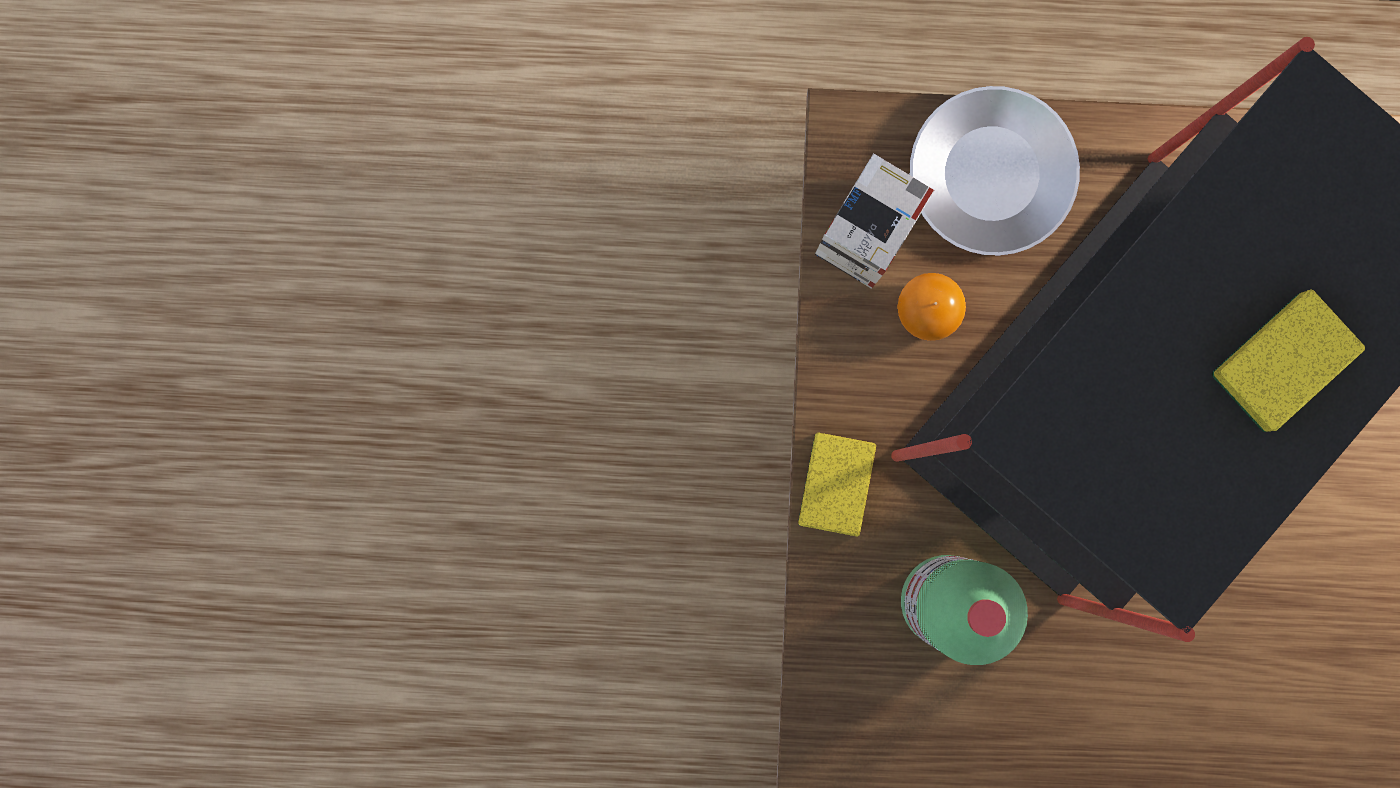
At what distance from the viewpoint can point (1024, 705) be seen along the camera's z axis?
2176 millimetres

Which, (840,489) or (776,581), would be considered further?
(776,581)

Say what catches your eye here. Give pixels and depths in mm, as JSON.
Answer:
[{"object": "bottle", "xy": [965, 608], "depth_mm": 1897}]

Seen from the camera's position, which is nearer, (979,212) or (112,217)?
(979,212)

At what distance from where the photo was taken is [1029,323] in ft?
7.149

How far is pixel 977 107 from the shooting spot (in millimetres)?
2187

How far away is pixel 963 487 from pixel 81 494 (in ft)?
3.974

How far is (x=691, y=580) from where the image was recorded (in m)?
2.824

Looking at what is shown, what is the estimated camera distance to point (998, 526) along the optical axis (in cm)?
217.0

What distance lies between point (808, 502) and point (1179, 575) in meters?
0.585

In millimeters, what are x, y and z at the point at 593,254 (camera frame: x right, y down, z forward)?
(-133, -174, 2842)

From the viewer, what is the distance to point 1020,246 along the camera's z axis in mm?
2173

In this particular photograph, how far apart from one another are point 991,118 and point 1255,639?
1.832 feet

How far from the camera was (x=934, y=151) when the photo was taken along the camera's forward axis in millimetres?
2188

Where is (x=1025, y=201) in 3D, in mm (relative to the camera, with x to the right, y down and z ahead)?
(313, -185, 2193)

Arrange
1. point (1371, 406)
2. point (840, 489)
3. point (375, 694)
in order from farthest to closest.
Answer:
point (375, 694) > point (840, 489) > point (1371, 406)

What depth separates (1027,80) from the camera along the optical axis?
285.2cm

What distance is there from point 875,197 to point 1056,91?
895 mm
